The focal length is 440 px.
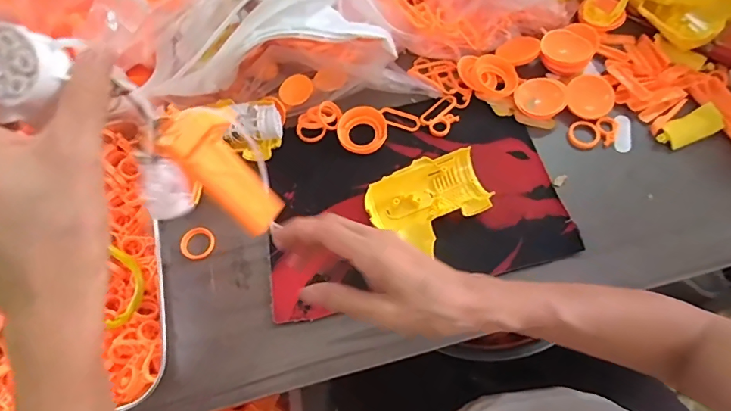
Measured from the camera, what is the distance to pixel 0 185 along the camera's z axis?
165 millimetres

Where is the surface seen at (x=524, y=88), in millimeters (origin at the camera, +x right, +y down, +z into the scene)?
(191, -139, 522)

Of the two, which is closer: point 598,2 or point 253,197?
point 253,197

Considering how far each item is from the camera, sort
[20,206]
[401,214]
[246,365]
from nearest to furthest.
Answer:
1. [20,206]
2. [246,365]
3. [401,214]

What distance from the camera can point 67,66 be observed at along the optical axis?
196 millimetres

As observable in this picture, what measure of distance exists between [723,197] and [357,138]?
0.409 meters

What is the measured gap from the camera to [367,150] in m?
0.515

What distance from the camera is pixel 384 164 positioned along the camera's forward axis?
508 mm

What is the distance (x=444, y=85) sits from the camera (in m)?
0.547

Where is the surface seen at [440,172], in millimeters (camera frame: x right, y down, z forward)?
(83, -36, 482)

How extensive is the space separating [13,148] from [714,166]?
0.621m

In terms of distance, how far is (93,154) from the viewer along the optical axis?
7.53 inches

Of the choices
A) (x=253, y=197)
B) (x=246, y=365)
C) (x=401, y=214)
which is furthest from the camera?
(x=401, y=214)

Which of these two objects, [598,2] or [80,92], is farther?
[598,2]

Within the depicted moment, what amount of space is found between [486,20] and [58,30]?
50.2cm

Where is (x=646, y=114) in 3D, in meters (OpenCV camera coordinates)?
(0.336, -0.109, 0.522)

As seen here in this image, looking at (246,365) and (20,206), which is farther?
(246,365)

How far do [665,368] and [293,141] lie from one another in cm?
42.5

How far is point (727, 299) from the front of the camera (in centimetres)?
73.3

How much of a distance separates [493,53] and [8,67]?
0.505m

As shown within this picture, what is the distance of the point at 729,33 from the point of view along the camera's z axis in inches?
20.93

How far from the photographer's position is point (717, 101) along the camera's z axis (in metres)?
0.510

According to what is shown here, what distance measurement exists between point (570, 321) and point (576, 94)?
0.306 m
